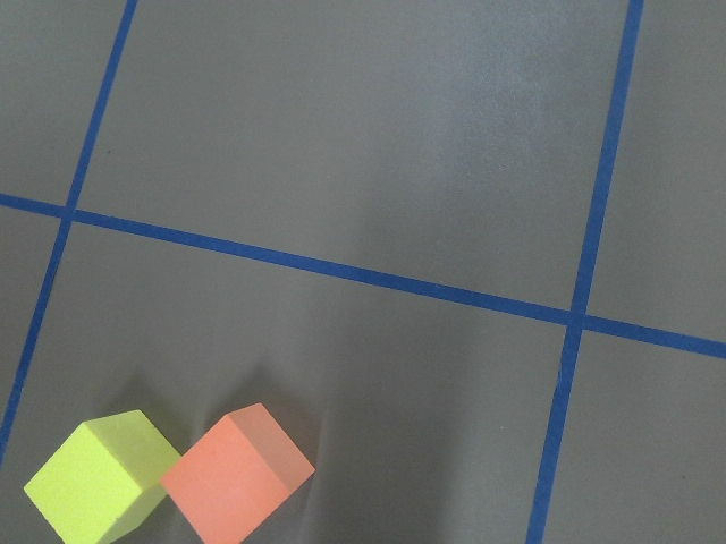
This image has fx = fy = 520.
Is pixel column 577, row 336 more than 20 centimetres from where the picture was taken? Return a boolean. true
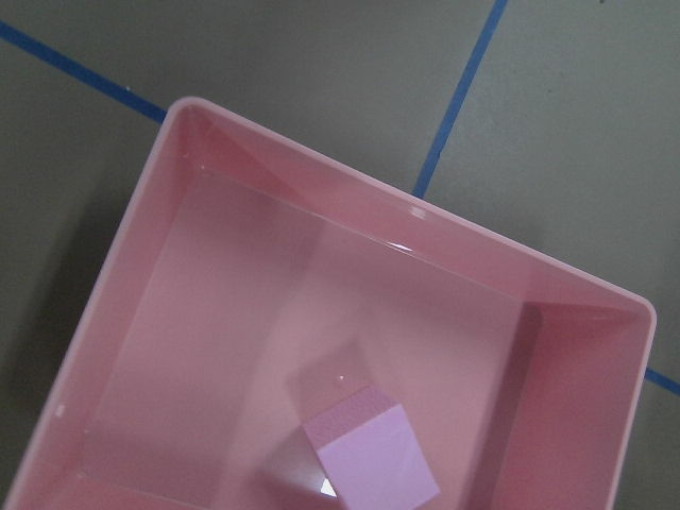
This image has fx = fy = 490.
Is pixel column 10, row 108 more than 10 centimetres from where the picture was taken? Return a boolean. true
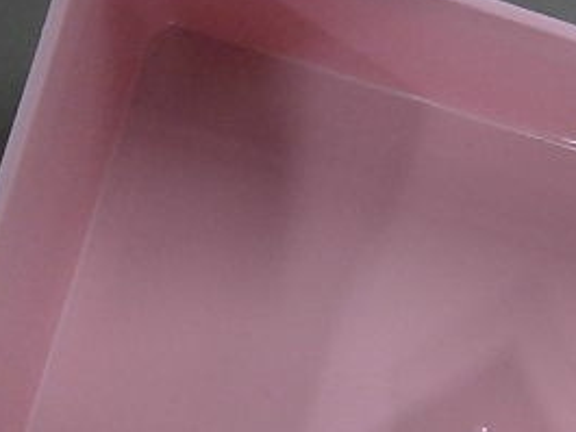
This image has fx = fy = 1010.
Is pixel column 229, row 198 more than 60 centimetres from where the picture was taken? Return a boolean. false
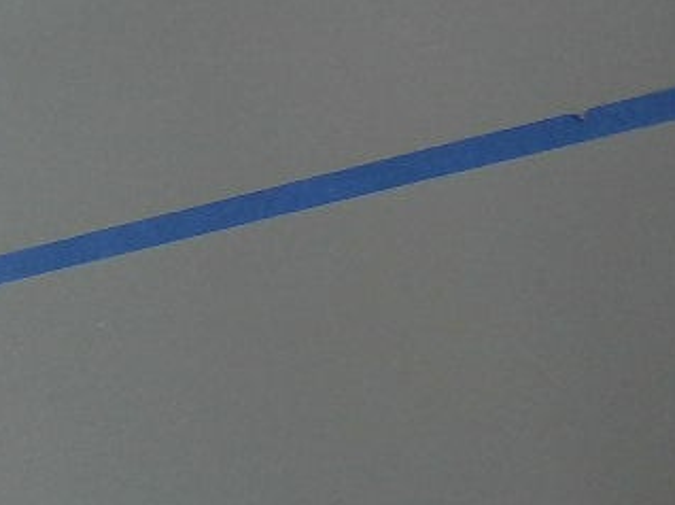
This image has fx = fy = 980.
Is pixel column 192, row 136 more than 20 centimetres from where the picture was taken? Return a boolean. true
